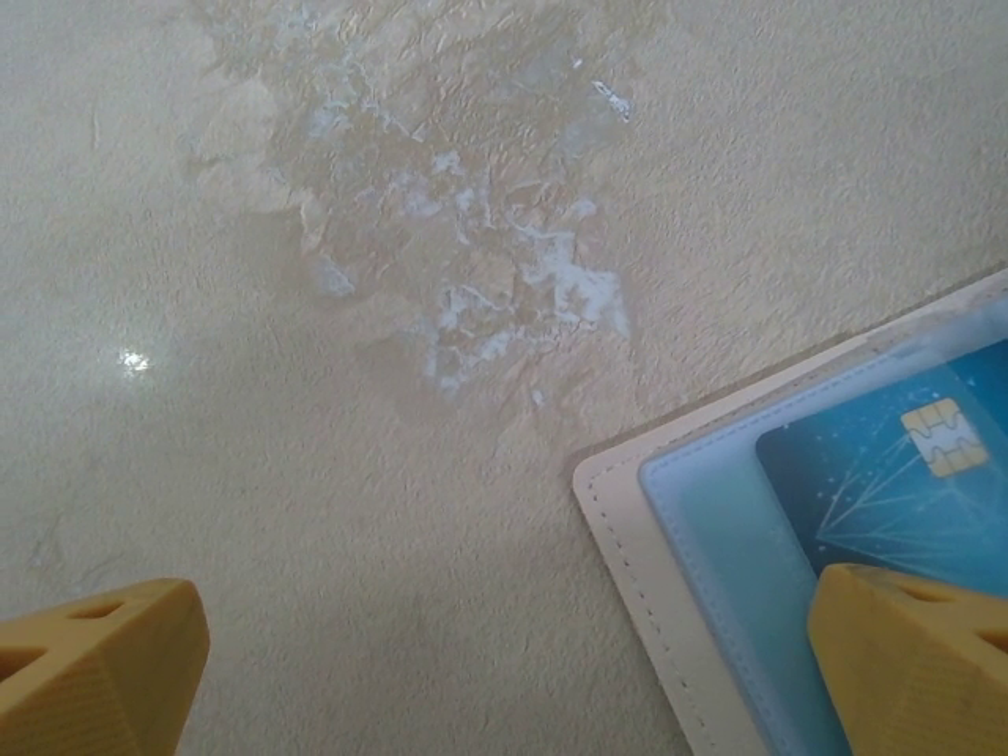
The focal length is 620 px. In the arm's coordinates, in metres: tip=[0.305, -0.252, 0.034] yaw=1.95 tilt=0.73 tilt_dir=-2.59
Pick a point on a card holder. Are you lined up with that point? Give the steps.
Card holder: pixel (693, 536)
Spot straight below the gripper: (517, 588)
Offset right in the picture ≈ 0.032 m
Offset up in the picture ≈ 0.009 m
Picture right, in the arm's axes = (cos(yaw), sin(yaw)) = (cos(1.95), sin(1.95)) = (-0.370, 0.929)
Picture up, in the arm's axes = (-sin(yaw), cos(yaw)) = (-0.929, -0.370)
Move = offset right * picture right + offset up * picture up = 0.032 * (-0.370, 0.929) + 0.009 * (-0.929, -0.370) = (-0.020, 0.026) m
Goal = tip + move = (0.305, -0.252) + (-0.020, 0.026) = (0.285, -0.226) m
Length of the move = sqrt((-0.020)^2 + 0.026^2) = 0.033 m
Lined up (within 0.02 m)? 0.033 >= 0.02, so no
